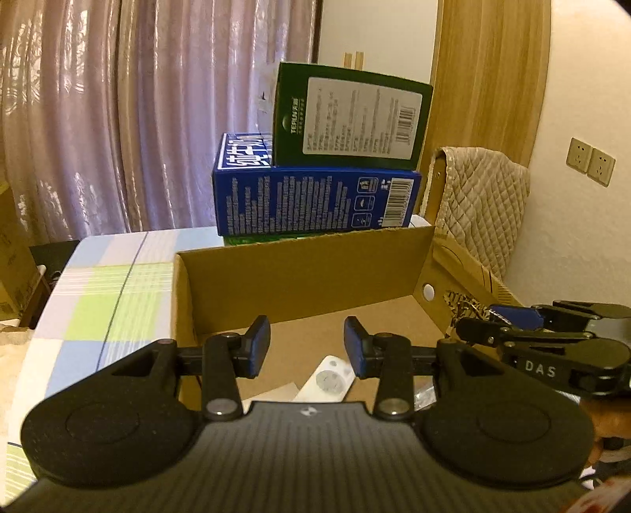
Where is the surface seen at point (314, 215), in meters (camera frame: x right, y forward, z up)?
(0.008, 0.383, 0.046)

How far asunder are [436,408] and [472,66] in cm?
74.9

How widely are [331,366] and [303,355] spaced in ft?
0.132

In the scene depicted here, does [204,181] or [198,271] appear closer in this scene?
[198,271]

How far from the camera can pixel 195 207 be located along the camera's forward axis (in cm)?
135.4

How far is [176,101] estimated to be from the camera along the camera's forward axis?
105.9 centimetres

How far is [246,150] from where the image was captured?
1.310 ft

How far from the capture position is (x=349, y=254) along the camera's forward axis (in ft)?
1.163

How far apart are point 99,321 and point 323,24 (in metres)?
1.295

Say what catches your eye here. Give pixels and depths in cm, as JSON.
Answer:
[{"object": "upright green carton", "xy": [347, 118], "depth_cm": 32.2}, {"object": "open cardboard box", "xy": [308, 276], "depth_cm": 35.2}, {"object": "blue carton", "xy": [316, 201], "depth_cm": 37.2}, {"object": "white remote", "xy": [329, 379], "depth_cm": 30.6}, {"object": "checked tablecloth", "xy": [111, 300], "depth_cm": 37.4}]

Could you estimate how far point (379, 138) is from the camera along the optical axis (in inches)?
13.57

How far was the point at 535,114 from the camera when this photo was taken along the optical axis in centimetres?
64.4

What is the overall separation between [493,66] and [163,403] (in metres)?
0.848

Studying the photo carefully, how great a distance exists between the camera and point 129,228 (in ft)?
4.170

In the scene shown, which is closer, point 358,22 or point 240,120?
point 358,22

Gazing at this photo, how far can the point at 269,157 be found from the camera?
1.194ft

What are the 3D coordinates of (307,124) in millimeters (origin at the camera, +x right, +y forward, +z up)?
(-1, 317, 145)

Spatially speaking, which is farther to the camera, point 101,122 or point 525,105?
point 101,122
